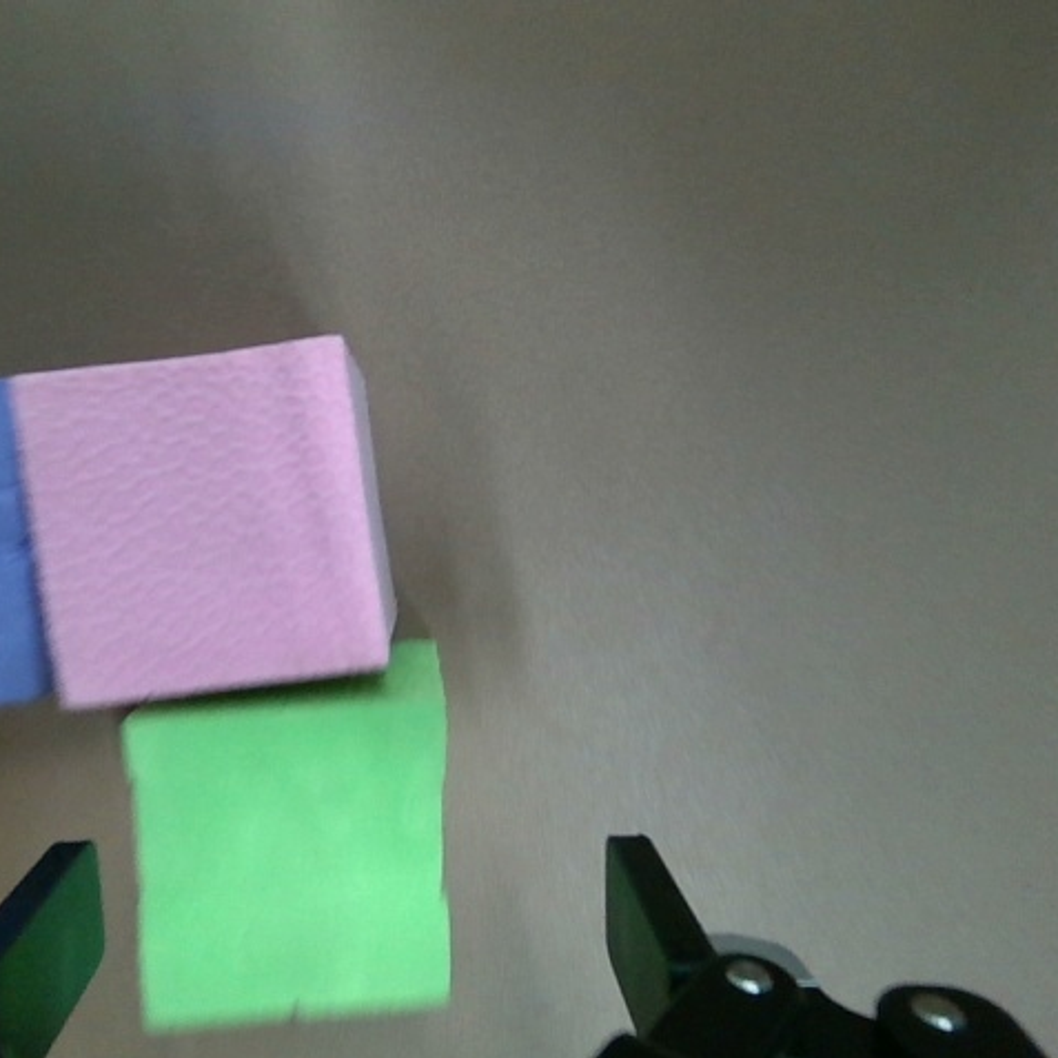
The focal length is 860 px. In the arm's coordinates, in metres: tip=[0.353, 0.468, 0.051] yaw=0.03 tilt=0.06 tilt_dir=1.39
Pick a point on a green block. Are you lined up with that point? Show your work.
Green block: at (285, 799)
Going straight down, the gripper lands at: (354, 848)
Offset right in the picture ≈ -0.012 m
Offset up in the picture ≈ 0.013 m
Picture right, in the arm's axes = (cos(yaw), sin(yaw)) = (cos(0.03), sin(0.03)) = (1.000, 0.030)
Picture up, in the arm's axes = (-sin(yaw), cos(yaw)) = (-0.030, 1.000)
Move = offset right · picture right + offset up · picture up = -0.012 · (1.000, 0.030) + 0.013 · (-0.030, 1.000) = (-0.012, 0.013) m
Target = tip + move = (0.353, 0.468) + (-0.012, 0.013) = (0.341, 0.481) m
Distance to move = √((-0.012)² + 0.013²) = 0.018 m
Lined up (within 0.02 m)? 0.018 < 0.02, so yes
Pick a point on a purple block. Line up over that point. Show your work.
Purple block: at (200, 489)
Going straight down, the gripper lands at: (354, 848)
Offset right in the picture ≈ -0.026 m
Offset up in the picture ≈ 0.069 m
Picture right, in the arm's axes = (cos(yaw), sin(yaw)) = (cos(0.03), sin(0.03)) = (1.000, 0.030)
Picture up, in the arm's axes = (-sin(yaw), cos(yaw)) = (-0.030, 1.000)
Move = offset right · picture right + offset up · picture up = -0.026 · (1.000, 0.030) + 0.069 · (-0.030, 1.000) = (-0.028, 0.068) m
Target = tip + move = (0.353, 0.468) + (-0.028, 0.068) = (0.325, 0.536) m
Distance to move = √((-0.028)² + 0.068²) = 0.074 m
Lined up before the move (within 0.02 m)? 0.074 ≥ 0.02, so no
